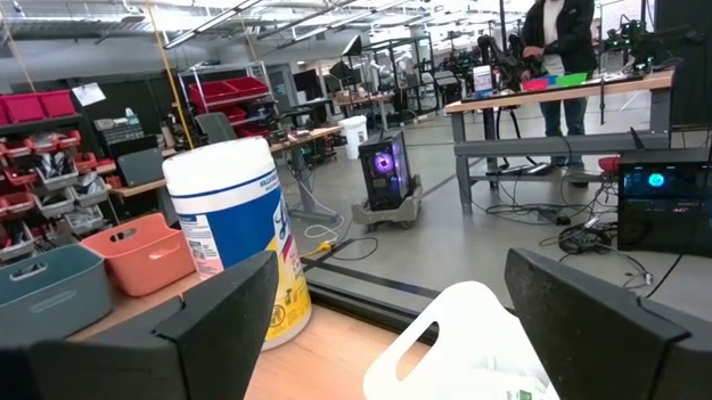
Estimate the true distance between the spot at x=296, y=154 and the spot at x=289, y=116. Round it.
0.8 metres.
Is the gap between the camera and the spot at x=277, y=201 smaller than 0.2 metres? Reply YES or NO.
NO.
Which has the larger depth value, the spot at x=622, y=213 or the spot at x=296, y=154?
The spot at x=296, y=154.
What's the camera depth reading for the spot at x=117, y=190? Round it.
1.8 metres.
